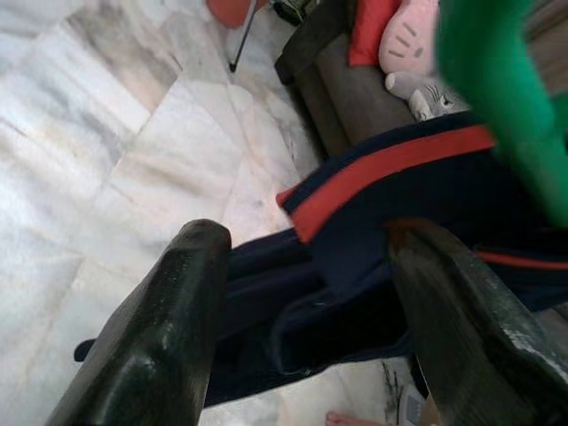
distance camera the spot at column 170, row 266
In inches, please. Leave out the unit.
2.7
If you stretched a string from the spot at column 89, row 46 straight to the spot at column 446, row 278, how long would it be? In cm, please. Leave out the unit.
117.2
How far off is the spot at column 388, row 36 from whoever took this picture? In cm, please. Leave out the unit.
142.3
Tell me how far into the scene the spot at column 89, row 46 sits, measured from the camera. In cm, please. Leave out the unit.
97.6
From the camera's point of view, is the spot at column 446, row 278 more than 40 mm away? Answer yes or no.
yes
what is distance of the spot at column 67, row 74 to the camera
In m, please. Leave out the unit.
0.889
